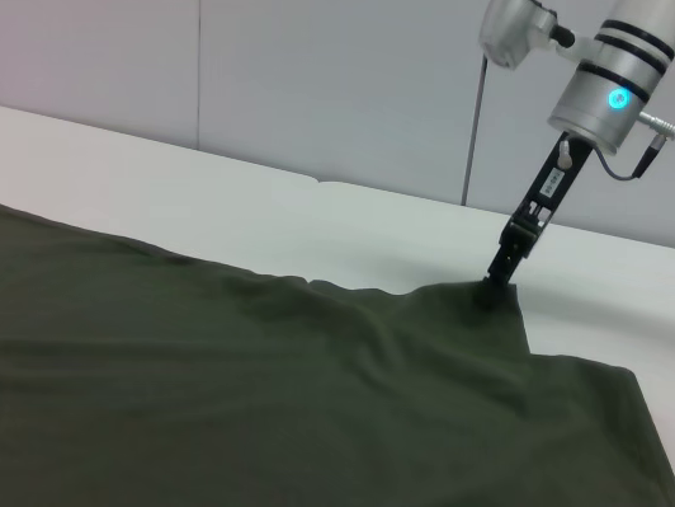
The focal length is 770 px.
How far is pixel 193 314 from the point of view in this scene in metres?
0.573

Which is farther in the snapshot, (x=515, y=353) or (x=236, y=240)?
(x=236, y=240)

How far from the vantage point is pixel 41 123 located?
106.2 cm

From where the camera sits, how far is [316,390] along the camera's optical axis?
1.604 feet

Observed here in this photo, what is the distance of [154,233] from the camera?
726 mm

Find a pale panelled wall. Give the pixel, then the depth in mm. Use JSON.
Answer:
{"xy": [326, 47], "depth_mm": 905}

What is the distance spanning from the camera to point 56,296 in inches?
22.89

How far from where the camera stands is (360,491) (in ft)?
1.321

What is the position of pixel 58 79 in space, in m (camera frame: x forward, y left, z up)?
(1.073, 0.383, 0.240)

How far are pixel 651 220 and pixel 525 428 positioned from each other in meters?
0.444

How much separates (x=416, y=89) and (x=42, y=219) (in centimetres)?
42.4

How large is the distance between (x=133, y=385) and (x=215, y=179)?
18.10 inches

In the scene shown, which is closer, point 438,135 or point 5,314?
point 5,314

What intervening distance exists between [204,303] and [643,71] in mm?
355

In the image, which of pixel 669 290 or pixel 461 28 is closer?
pixel 669 290

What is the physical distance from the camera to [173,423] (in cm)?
44.4

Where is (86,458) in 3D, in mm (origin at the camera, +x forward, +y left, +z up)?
(410, 131, -107)

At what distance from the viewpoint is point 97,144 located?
996 mm
